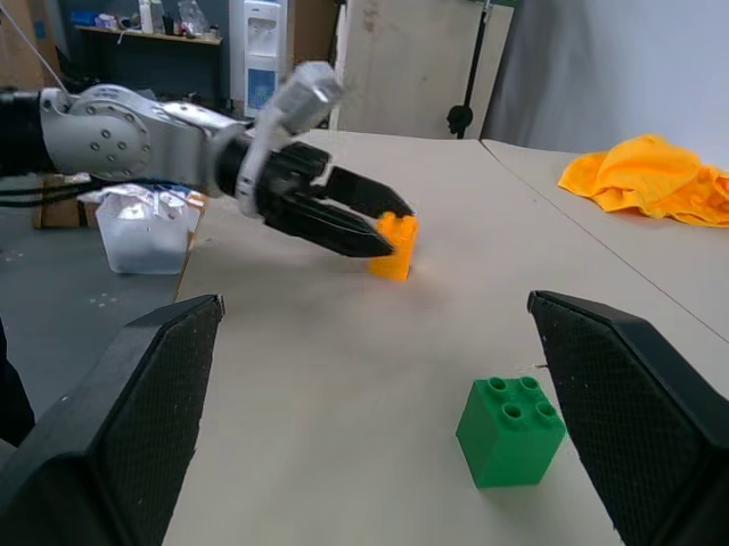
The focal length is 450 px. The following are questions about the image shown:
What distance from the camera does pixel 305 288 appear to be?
12.51 inches

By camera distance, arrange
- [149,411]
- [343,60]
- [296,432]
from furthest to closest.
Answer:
1. [343,60]
2. [296,432]
3. [149,411]

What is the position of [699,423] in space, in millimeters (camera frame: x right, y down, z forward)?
(44, 20, 57)

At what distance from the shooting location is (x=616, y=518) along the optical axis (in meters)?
0.07

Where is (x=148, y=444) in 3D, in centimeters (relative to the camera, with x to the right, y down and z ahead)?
(-3.1, 2.5, 6.5)

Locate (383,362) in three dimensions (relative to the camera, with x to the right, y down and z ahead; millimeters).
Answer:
(14, 53, 264)

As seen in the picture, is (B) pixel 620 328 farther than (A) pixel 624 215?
No

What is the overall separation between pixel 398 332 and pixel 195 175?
0.18 metres

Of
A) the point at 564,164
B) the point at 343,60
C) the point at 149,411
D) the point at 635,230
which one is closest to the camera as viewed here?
the point at 149,411

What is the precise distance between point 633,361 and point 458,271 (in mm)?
303

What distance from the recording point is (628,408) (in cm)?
6.8

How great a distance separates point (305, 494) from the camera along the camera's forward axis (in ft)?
0.61

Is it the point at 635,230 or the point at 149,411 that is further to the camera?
the point at 635,230

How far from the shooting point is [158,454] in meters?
0.07

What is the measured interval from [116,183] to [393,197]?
0.679 feet

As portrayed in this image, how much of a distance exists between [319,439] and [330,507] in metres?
0.03

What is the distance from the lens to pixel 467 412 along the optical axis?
21.4cm

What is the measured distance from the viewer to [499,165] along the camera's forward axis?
660mm

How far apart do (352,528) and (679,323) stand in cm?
30.4

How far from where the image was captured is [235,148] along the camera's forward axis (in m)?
0.31

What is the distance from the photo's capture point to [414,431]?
22.3 cm

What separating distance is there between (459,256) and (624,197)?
294 mm

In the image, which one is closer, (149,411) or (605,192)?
(149,411)
